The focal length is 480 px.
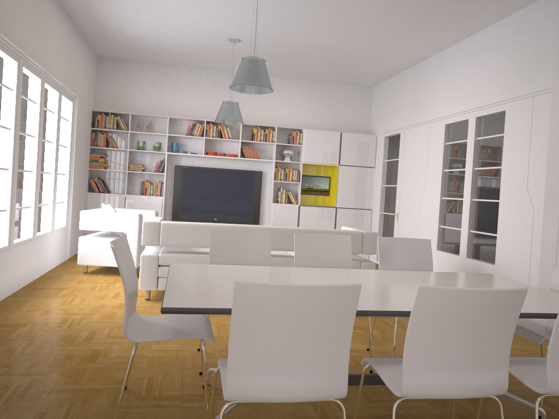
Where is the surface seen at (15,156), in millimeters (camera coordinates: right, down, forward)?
(-2691, -439, 4934)

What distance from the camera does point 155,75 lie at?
909 cm

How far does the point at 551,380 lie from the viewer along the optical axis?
2.05 m

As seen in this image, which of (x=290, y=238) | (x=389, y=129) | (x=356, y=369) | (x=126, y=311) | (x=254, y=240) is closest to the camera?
(x=126, y=311)

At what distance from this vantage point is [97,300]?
501 cm

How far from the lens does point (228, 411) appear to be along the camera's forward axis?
247 cm

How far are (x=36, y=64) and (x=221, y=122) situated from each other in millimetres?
2827

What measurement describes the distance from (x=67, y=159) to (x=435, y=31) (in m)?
5.53

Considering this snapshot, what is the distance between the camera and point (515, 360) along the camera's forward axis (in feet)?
7.93

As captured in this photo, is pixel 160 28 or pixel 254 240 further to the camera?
pixel 160 28

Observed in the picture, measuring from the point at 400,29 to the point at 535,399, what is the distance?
485 cm

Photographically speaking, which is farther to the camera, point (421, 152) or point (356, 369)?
point (421, 152)

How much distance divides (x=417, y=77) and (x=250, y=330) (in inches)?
280

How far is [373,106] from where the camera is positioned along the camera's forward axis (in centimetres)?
984

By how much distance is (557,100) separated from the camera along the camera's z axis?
469cm

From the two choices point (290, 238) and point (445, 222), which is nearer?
point (290, 238)

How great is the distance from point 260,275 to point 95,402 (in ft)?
3.85

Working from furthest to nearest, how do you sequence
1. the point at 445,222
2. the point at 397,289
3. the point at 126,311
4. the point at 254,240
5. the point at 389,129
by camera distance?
the point at 389,129, the point at 445,222, the point at 254,240, the point at 397,289, the point at 126,311

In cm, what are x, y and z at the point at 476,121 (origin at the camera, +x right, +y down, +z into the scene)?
(256, -102, 631)

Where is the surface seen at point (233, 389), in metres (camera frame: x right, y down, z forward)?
(-0.17, 0.70, 1.79)

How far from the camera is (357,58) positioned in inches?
311

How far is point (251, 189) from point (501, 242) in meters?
4.87

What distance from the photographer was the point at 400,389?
6.61 ft
